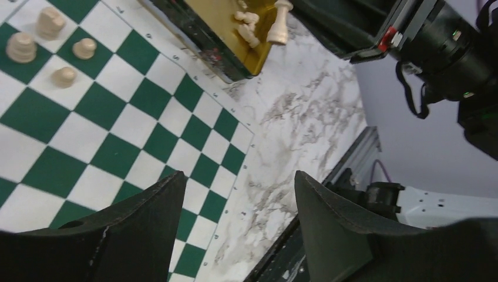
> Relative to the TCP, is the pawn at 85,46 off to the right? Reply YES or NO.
NO
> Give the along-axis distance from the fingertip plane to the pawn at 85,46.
13.0 cm
